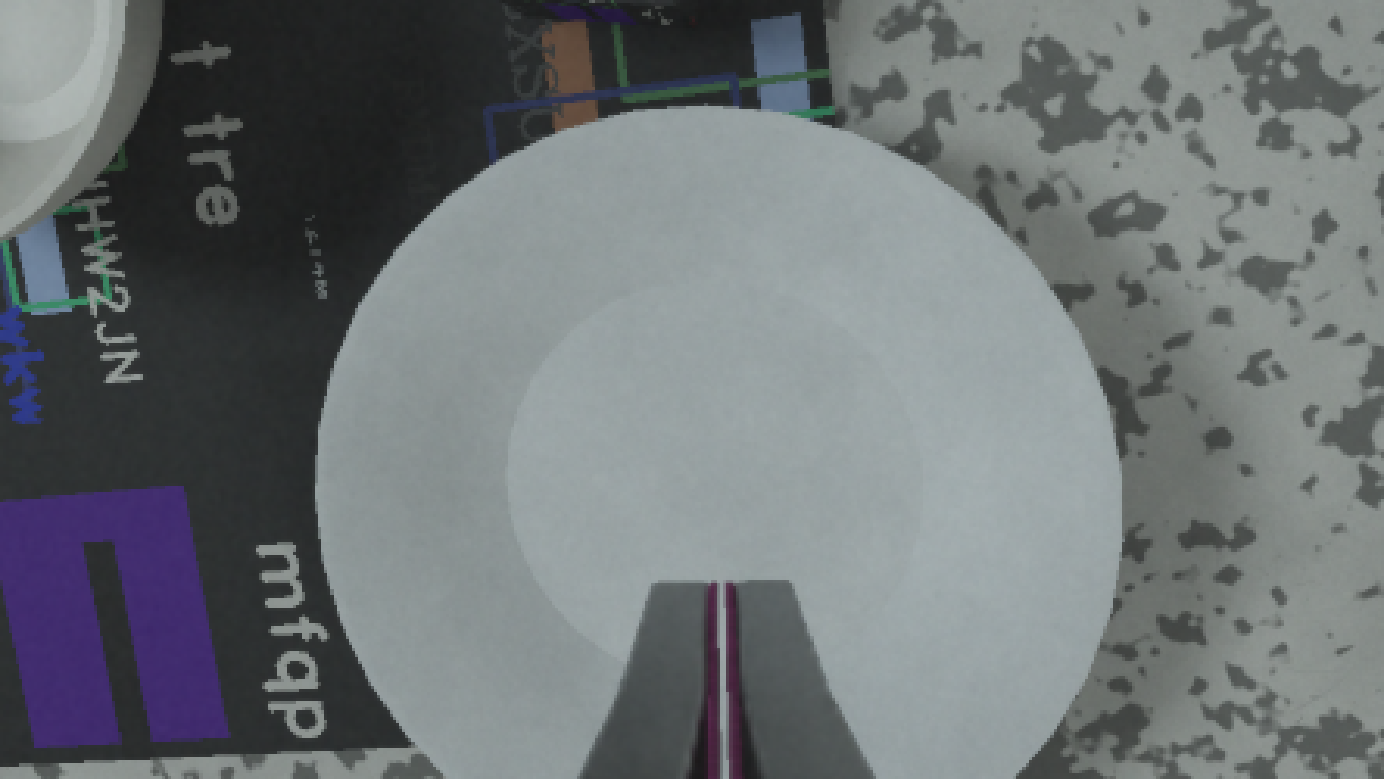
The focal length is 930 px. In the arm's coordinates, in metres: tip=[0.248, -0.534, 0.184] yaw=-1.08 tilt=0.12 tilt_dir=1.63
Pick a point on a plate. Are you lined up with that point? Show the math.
Plate: at (718, 437)
Where the gripper would land: (765, 428)
Offset right in the image ≈ -0.011 m
Offset up in the image ≈ -0.003 m
Image right, in the arm's axes = (cos(yaw), sin(yaw)) = (cos(-1.08), sin(-1.08)) = (0.471, -0.882)
Image up, in the arm's axes = (-sin(yaw), cos(yaw)) = (0.882, 0.471)
Move = offset right * image right + offset up * image up = -0.011 * (0.471, -0.882) + (-0.003) * (0.882, 0.471) = (-0.008, 0.008) m
New position = tip + move = (0.248, -0.534) + (-0.008, 0.008) = (0.240, -0.526) m
Distance to move = sqrt((-0.008)^2 + 0.008^2) = 0.011 m
Lined up (within 0.02 m)? 0.011 < 0.02, so yes
